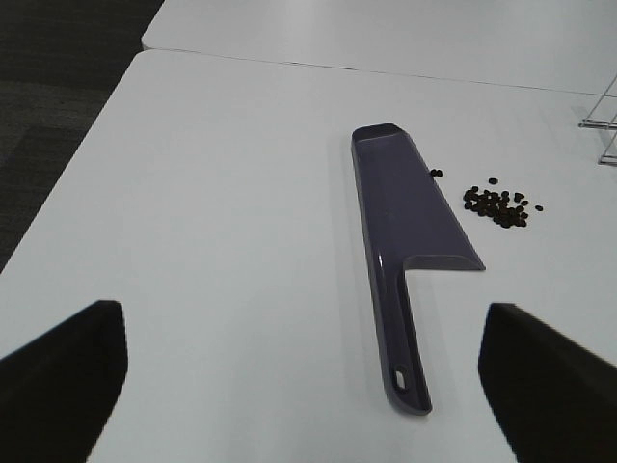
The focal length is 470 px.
measured depth of the beans near (496, 205) (cm): 48.8
the spot at pixel (430, 17) depth beyond the spot at pixel (470, 371) (cm): 38.6
the spot at pixel (332, 322) depth estimate (cm): 39.0
range offset the spot at pixel (301, 230) behind the spot at pixel (378, 342) (cm): 7.3
the spot at pixel (411, 295) camera distance (cm): 41.1
distance from camera to the spot at pixel (269, 413) (cm): 33.9
range the beans near (496, 205) to the spot at pixel (332, 322) (cm): 22.1
